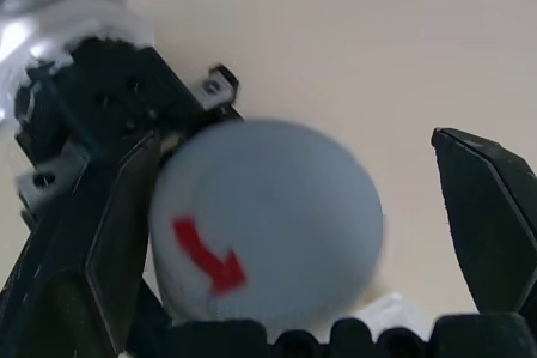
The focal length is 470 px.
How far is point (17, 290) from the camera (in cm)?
7.4
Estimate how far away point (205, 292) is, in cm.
10.3
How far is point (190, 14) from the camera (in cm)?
43.8
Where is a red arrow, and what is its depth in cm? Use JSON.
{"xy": [226, 273], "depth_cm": 10.5}
